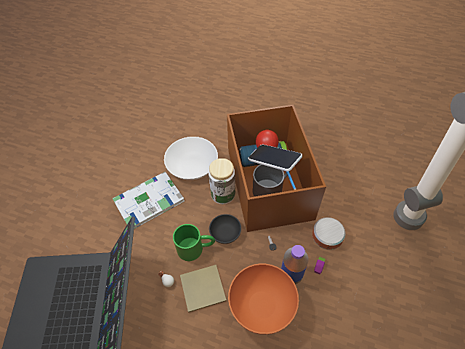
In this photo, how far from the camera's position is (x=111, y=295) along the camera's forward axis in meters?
0.871

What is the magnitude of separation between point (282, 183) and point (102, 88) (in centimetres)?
81.2

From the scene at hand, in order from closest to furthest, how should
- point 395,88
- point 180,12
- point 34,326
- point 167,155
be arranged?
point 34,326
point 167,155
point 395,88
point 180,12

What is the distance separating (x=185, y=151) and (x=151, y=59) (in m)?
0.528

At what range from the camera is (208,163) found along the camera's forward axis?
1197mm

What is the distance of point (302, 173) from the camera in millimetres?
1119

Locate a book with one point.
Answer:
[148,199]

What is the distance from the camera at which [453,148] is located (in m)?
0.823

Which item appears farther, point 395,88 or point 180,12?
point 180,12

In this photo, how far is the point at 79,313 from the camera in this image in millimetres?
929

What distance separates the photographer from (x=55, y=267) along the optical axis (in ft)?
3.285

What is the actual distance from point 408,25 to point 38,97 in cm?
154.0

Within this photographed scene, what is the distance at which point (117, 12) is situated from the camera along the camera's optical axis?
173.8cm

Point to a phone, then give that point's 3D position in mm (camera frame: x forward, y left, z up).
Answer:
(275, 157), at (1027, -117, 46)

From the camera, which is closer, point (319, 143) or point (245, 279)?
point (245, 279)

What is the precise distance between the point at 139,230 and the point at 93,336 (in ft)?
0.958

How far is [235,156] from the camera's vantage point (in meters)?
1.065

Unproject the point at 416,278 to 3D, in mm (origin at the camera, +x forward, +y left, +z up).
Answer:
(977, -475, -269)

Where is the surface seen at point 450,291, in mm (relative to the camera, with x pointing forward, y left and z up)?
(956, -551, -296)
